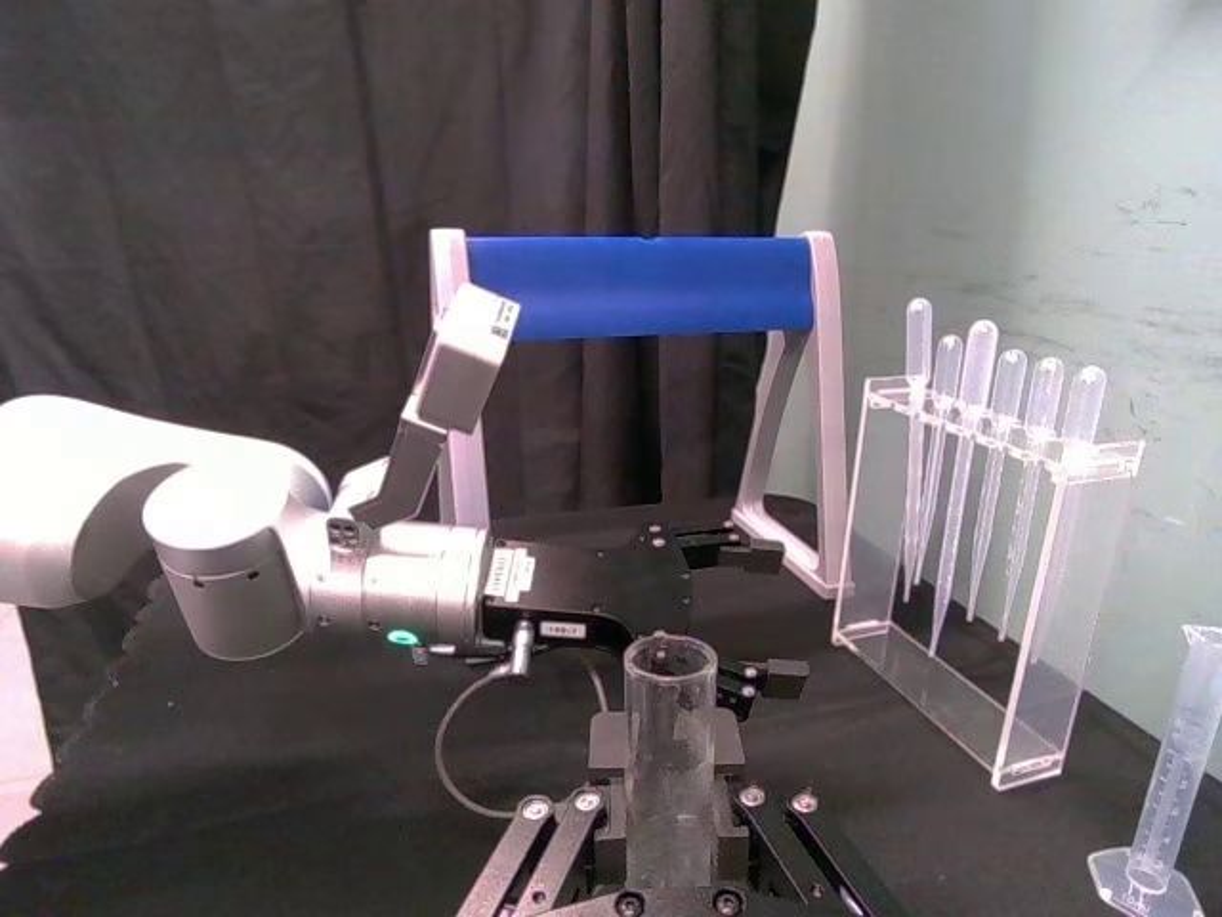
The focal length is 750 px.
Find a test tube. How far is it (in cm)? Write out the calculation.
Position in the image: (684, 702)
Opposite edges: (629, 760), (713, 760)
Apparent size = 713 − 629 = 84 px
Real size ≈ 1.6 cm
Depth = focal length × real size / apparent size = 750 × 1.6 / 84 = 14.3 cm
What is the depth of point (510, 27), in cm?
98.9
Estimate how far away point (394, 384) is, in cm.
112.6
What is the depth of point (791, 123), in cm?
106.3
